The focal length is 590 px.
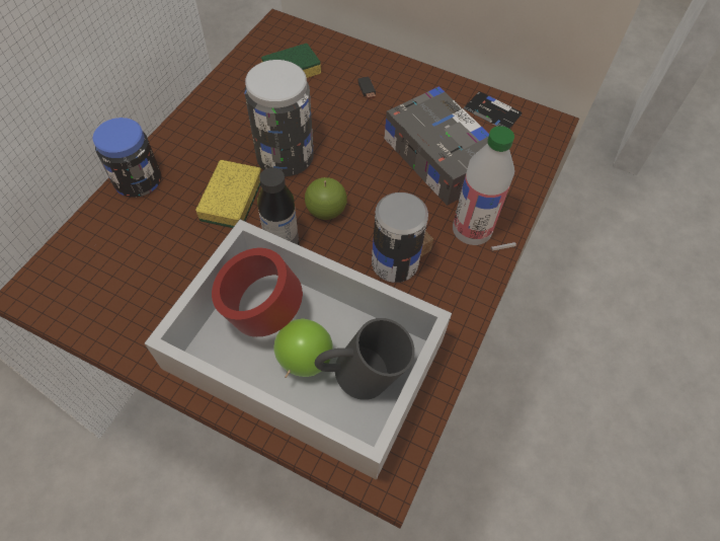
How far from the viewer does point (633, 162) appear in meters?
2.083

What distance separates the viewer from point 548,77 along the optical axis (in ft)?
3.372

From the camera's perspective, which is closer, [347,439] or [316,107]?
[347,439]

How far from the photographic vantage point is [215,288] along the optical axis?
71.7 cm

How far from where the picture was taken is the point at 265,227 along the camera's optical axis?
782 millimetres

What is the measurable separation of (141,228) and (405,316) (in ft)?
1.332

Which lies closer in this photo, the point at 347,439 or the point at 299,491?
the point at 347,439

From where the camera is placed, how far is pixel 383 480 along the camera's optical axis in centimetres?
68.1

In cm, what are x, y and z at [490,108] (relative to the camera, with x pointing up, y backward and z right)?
(27.4, -100.7, 22.2)

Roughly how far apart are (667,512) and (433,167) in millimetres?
1221

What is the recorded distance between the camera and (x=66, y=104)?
3.392 ft

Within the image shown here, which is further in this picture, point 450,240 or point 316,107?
point 316,107

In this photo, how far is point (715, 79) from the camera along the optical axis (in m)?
2.409

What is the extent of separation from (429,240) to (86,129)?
2.272 ft

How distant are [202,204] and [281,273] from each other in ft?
0.743

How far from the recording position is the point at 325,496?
151.8 centimetres

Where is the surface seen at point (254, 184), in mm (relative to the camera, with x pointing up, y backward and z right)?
(126, -877, -155)
